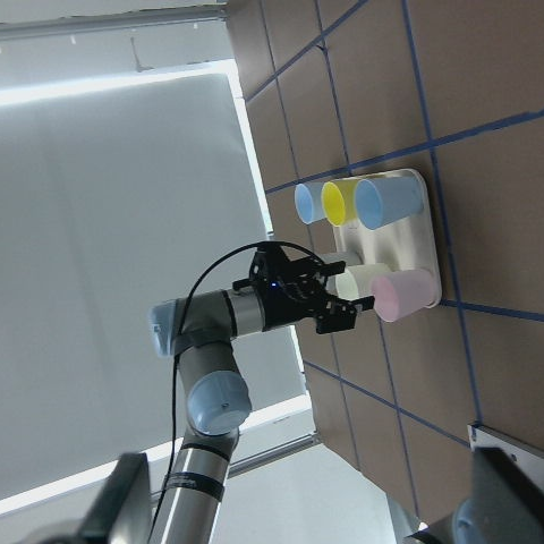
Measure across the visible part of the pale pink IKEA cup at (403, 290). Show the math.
Actual size: about 6.7 cm
Opposite edges: (400, 270), (408, 314)
Apparent size = sqrt((408 - 400)^2 + (314 - 270)^2) = 45 px
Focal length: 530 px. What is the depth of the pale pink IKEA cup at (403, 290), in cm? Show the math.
Depth = focal length * actual size / apparent size = 530 * 6.7 / 45 = 78.9 cm
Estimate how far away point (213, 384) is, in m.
0.641
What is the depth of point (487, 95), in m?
0.633
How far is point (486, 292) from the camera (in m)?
0.721
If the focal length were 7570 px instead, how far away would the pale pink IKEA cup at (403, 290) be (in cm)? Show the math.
Depth = focal length * actual size / apparent size = 7570 * 6.7 / 45 = 1127.1 cm
